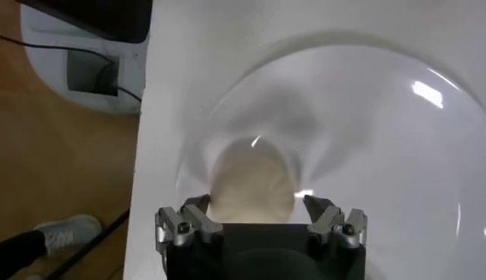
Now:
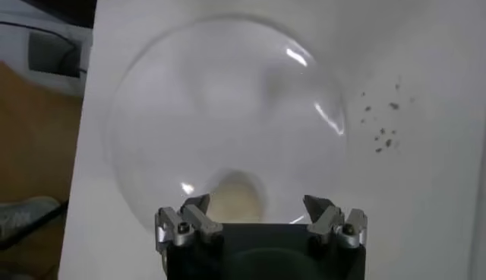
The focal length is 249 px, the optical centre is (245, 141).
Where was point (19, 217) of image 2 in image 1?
[63, 238]
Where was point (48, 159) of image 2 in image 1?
[88, 177]
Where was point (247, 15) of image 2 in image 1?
[354, 36]
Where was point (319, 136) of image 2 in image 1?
[463, 208]
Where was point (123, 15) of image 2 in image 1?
[184, 46]
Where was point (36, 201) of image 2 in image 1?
[78, 220]
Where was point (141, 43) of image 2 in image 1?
[209, 83]
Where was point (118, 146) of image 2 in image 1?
hidden
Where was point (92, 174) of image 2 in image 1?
[149, 258]
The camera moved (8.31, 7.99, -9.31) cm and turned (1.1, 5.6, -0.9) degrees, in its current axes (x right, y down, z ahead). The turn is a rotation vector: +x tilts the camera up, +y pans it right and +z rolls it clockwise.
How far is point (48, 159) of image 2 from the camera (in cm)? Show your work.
Same point in image 1: (88, 177)
Lens distortion: small
Corrected for the turn = (88, 177) rotated by (-1.1, -5.6, 0.9) degrees = (50, 182)
Parallax in y = 182 - 159 = 23 px
Pixels from centre = 182 - 141 = 41 px
Depth = (focal length × move down - pixels from centre × move ahead) / parallax = (249 × 7.99 - 41 × (-9.31)) / 23 = (1989.51 - (-381.71)) / 23 = 2371.22 / 23 = 103.1 cm
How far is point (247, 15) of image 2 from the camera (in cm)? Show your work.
Same point in image 1: (354, 36)
Lens distortion: small
Corrected for the turn = (354, 36) rotated by (-1.1, -5.6, 0.9) degrees = (327, 47)
Parallax in x = 327 - 247 = 80 px
Pixels from centre = 327 - 245 = 82 px
Depth = (focal length × move right - pixels from centre × move ahead) / parallax = (249 × 8.31 - 82 × (-9.31)) / 80 = (2069.19 - (-763.42)) / 80 = 2832.61 / 80 = 35.4 cm
